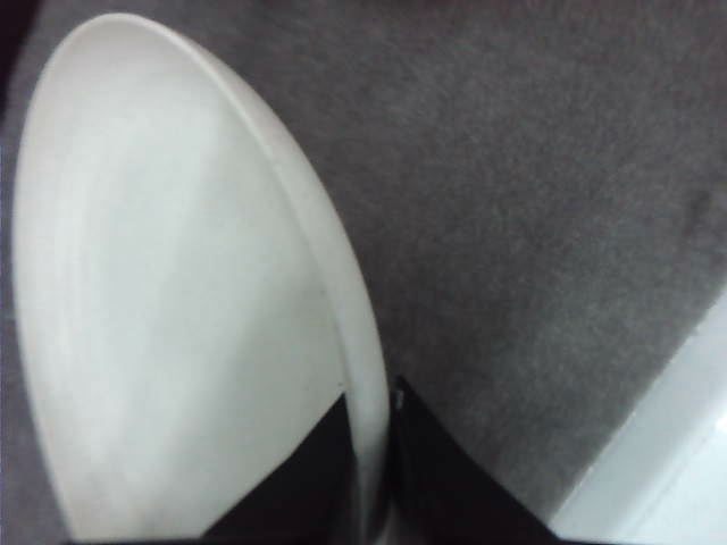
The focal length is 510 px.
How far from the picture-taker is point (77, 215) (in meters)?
0.211

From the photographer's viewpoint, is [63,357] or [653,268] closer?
[653,268]

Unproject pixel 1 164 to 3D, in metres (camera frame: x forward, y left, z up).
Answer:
(0.267, 0.195, 0.056)

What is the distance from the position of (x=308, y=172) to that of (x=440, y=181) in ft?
0.276

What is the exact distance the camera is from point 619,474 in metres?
0.159

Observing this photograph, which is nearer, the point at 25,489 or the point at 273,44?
the point at 273,44

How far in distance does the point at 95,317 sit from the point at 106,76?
10.3cm

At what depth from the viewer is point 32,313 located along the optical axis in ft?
0.751

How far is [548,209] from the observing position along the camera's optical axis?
164 millimetres

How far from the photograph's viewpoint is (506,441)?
169 millimetres

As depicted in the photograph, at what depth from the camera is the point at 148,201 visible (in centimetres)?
18.6

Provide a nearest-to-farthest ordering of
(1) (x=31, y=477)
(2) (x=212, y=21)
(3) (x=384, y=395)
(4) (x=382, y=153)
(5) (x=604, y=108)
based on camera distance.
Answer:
(3) (x=384, y=395) → (5) (x=604, y=108) → (4) (x=382, y=153) → (2) (x=212, y=21) → (1) (x=31, y=477)

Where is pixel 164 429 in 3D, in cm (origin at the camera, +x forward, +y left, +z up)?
(20.3, 8.4, -6.2)

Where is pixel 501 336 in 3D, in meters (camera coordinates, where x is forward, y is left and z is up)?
(0.169, -0.040, -0.021)

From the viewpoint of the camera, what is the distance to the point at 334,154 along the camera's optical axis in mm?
187

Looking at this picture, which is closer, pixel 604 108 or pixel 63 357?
pixel 604 108

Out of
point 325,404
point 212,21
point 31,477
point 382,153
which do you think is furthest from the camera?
point 31,477

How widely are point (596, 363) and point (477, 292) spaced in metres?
0.042

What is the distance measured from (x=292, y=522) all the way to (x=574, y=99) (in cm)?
14.6

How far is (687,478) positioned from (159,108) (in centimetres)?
19.5

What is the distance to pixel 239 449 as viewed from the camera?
0.562 ft

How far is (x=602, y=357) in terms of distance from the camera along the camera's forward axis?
160 millimetres

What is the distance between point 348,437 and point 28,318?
20.1 cm
